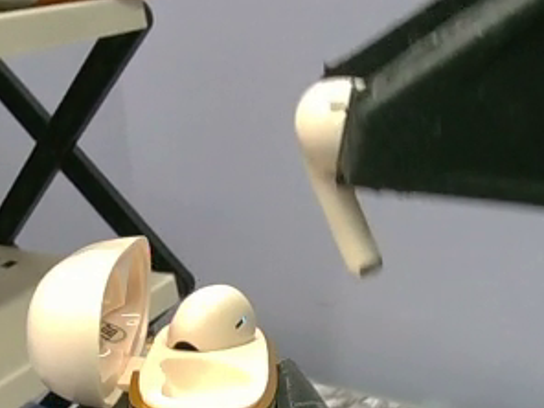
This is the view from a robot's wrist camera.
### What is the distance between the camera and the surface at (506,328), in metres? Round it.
It's 0.73 metres away.

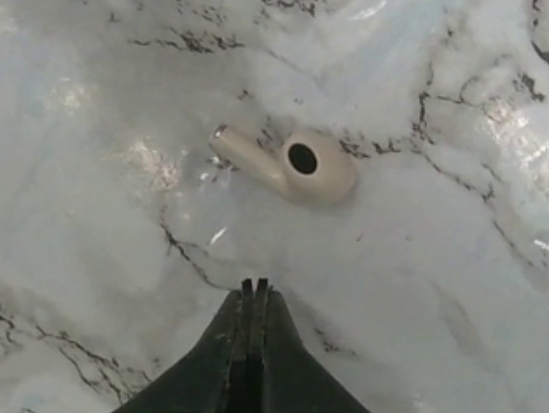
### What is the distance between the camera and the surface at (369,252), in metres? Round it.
It's 0.15 metres away.

